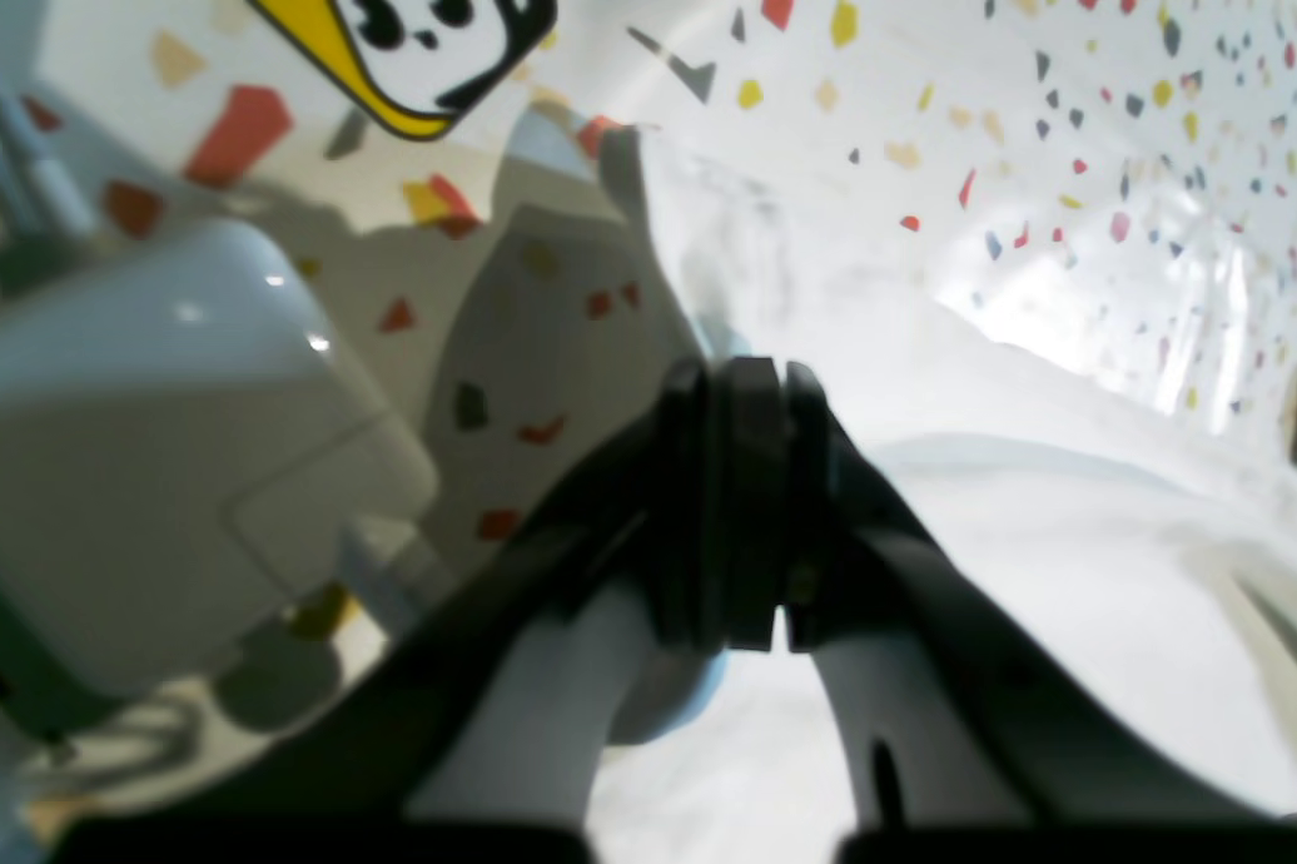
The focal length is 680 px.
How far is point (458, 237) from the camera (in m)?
0.140
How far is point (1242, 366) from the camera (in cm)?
32.0
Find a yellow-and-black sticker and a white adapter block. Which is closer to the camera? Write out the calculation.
Yellow-and-black sticker: at (422, 50), depth ≈ 13.4 cm
White adapter block: at (137, 463), depth ≈ 9.4 cm
Depths: 9.4 < 13.4
Answer: white adapter block
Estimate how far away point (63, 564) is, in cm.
9.1
